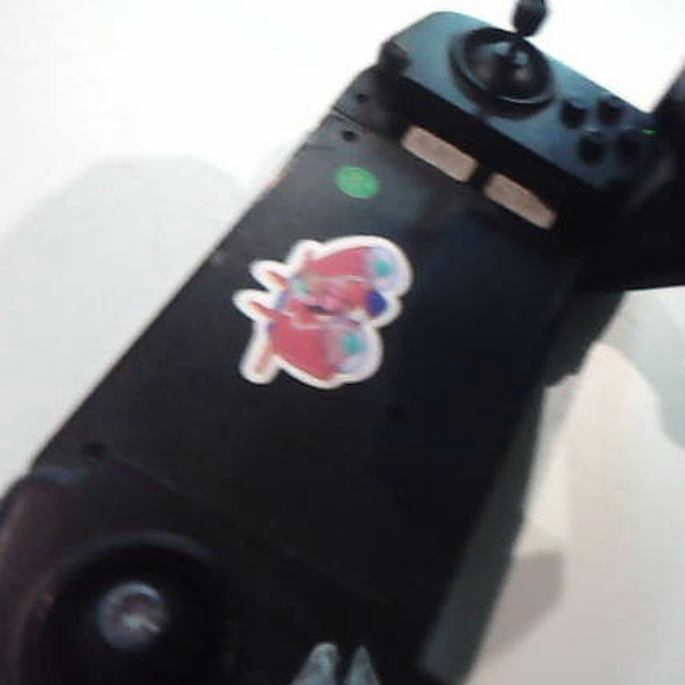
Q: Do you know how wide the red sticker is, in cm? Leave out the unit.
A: 3.4
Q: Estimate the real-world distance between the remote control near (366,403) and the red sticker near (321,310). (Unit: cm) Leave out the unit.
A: 2.4
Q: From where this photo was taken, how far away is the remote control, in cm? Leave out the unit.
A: 15.5
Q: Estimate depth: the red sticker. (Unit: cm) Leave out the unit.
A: 16.3
